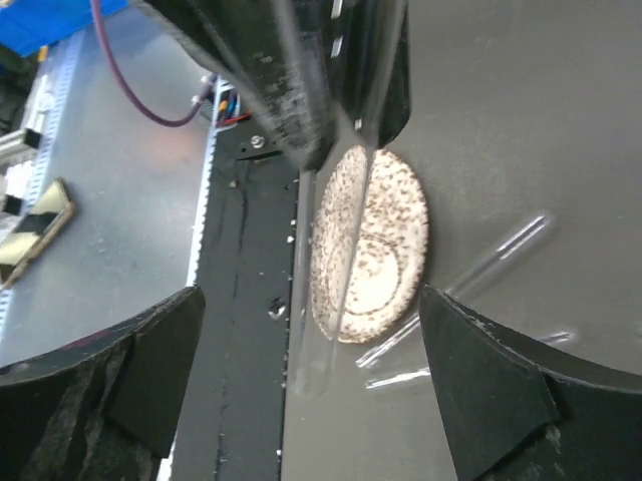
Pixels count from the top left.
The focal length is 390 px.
Query: If you edit the photo so the test tube at (529, 232) and the round speckled disc at (393, 234) trade places, would the test tube at (529, 232) then be on the right or left of the round speckled disc at (393, 234)?
Result: Left.
Query: Suppose this picture is shown in an ordinary, unmirrored preview. Does the round speckled disc at (393, 234) appear on the right or left side of the test tube at (529, 232)?
Result: Left.
